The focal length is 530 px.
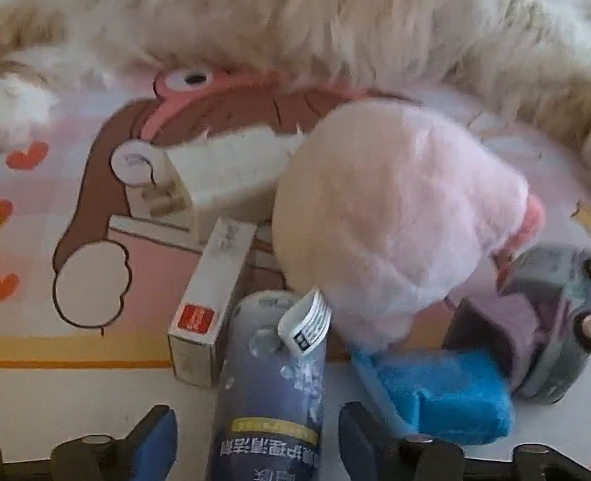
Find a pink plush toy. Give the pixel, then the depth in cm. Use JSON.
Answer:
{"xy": [394, 225], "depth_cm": 14.7}

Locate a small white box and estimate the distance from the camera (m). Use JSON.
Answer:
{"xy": [210, 313], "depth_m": 0.166}

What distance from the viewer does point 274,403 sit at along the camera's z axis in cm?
14.4

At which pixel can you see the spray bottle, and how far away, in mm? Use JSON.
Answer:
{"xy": [270, 423], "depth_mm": 140}

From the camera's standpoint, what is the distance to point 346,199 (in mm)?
148

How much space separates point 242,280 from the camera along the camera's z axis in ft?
0.595

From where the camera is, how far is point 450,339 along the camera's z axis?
7.13 inches

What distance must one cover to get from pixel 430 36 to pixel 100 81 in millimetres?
203

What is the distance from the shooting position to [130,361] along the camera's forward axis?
185 millimetres

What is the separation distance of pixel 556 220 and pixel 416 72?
0.125m

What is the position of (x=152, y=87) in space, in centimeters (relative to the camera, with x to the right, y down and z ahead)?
(-8.7, -9.6, 31.0)

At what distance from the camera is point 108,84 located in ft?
1.003

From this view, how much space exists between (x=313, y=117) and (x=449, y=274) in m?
0.159

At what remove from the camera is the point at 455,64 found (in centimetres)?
31.5

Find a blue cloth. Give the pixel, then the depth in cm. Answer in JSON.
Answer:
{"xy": [443, 398], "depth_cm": 15.7}

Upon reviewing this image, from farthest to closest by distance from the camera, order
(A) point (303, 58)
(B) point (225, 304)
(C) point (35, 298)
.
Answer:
1. (A) point (303, 58)
2. (C) point (35, 298)
3. (B) point (225, 304)

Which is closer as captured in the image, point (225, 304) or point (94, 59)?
point (225, 304)

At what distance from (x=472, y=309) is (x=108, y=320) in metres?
0.136

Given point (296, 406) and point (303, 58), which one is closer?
point (296, 406)

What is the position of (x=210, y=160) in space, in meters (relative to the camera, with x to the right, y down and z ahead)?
(-0.036, -0.034, 0.221)

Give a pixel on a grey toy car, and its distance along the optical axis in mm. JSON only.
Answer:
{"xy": [549, 320], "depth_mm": 165}

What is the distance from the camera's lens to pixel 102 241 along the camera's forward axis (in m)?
0.223
